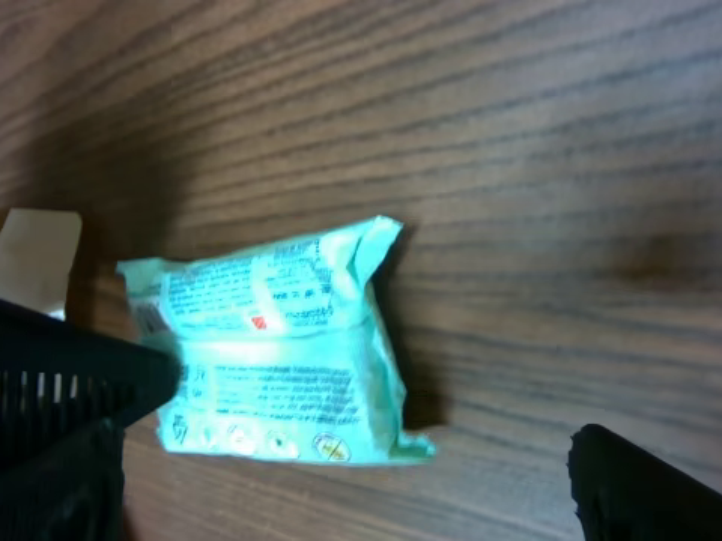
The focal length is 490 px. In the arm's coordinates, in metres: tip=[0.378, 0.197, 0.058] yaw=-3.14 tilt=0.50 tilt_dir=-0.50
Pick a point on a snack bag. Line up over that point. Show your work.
Snack bag: at (262, 313)
Where the gripper would land: (451, 343)
Gap right in the image ≈ -0.054 m
Gap up in the image ≈ 0.008 m
Image right, in the arm's axes = (cos(yaw), sin(yaw)) = (cos(-3.14), sin(-3.14)) = (-1.000, -0.002)
Image up, in the arm's axes = (-sin(yaw), cos(yaw)) = (0.002, -1.000)
Move = gap right · image right + gap up · image up = -0.054 · (-1.000, -0.002) + 0.008 · (0.002, -1.000) = (0.054, -0.008) m
Goal = tip + move = (0.378, 0.197) + (0.054, -0.008) = (0.432, 0.189) m
Distance to move = √(0.054² + (-0.008)²) = 0.055 m
Lined up before moving (within 0.02 m)? 0.055 ≥ 0.02, so no
